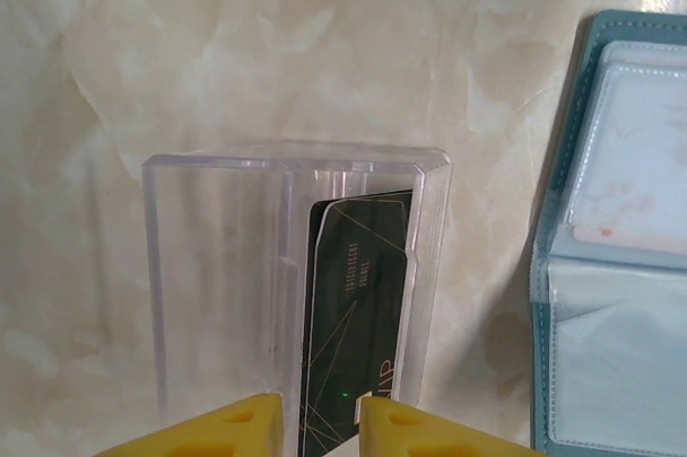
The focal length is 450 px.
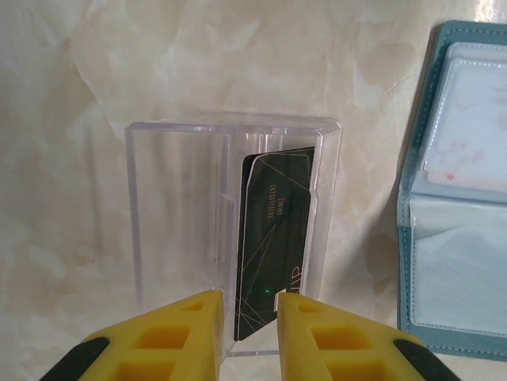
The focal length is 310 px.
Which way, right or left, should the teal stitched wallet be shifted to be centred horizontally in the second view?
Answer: Left
